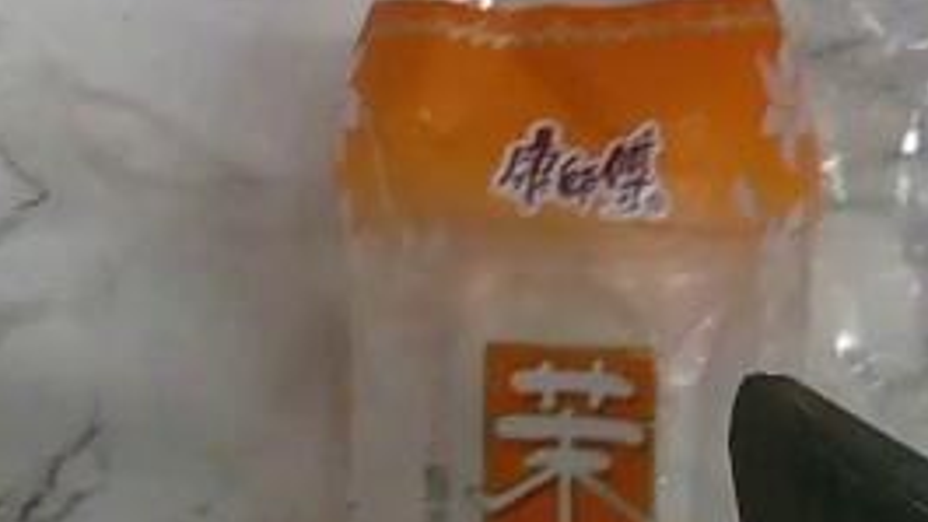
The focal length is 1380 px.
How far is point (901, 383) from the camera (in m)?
0.246
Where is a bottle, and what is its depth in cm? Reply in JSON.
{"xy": [572, 166], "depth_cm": 16.2}
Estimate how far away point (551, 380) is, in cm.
16.2
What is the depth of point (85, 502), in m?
0.205
